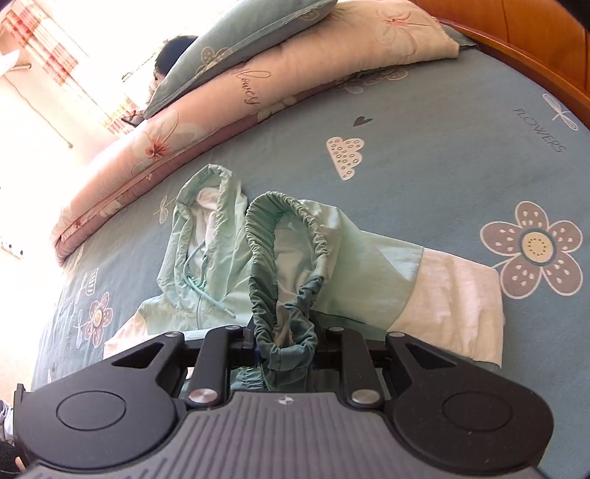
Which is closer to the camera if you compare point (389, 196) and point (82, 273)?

point (389, 196)

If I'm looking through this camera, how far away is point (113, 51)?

157.5 cm

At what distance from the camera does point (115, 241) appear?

80.8 cm

